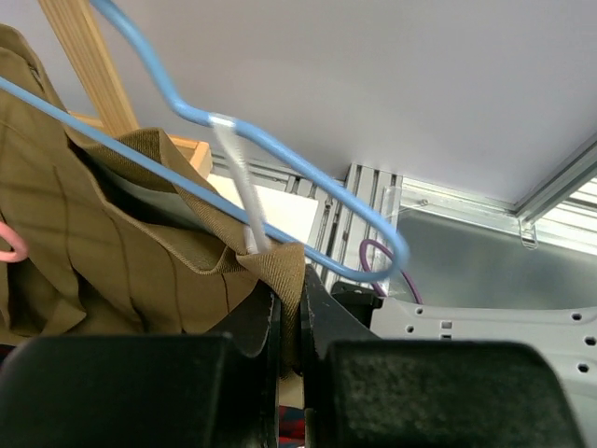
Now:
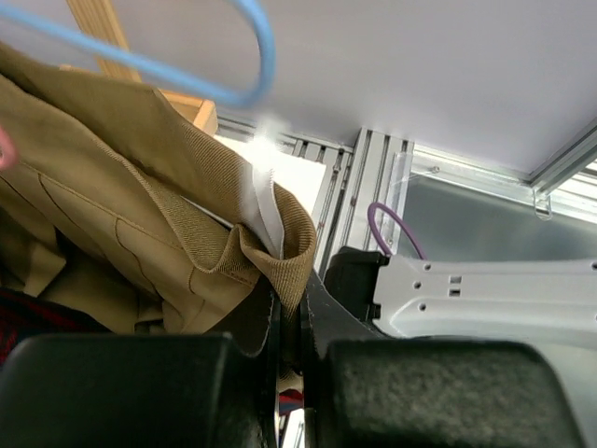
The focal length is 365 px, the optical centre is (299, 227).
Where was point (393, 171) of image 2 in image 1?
[383, 205]
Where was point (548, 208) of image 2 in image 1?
[533, 237]
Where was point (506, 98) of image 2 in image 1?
[487, 136]
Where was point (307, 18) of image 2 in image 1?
[296, 65]
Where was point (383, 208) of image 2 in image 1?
[375, 244]
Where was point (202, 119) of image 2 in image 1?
[198, 159]
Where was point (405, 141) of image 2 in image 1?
[394, 175]
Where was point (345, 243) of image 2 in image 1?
[339, 277]
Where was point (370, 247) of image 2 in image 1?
[363, 284]
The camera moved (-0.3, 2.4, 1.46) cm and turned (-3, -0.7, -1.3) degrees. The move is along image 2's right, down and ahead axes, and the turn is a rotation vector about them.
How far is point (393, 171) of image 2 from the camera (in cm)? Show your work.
In image 1: (383, 205)
Lens distortion: small
Corrected for the turn = (383, 205) rotated by (3, 0.7, 1.3) degrees = (389, 188)
Disparity in y = 188 - 171 = 17 px
Pixels from centre = 188 - 227 = -39 px
Depth = (focal length · move down - pixels from centre · move ahead) / disparity = (365 · 2.4 - (-39) · 1.46) / 17 = (876 - (-56.94)) / 17 = 932.94 / 17 = 54.9 cm
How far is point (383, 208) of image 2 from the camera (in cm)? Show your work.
In image 1: (375, 244)
Lens distortion: small
Corrected for the turn = (375, 244) rotated by (3, 0.7, 1.3) degrees = (379, 227)
Disparity in y = 227 - 208 = 19 px
Pixels from centre = 227 - 227 = 0 px
Depth = (focal length · move down - pixels from centre · move ahead) / disparity = (365 · 2.4 - 0 · 1.46) / 19 = (876 - 0) / 19 = 876 / 19 = 46.1 cm
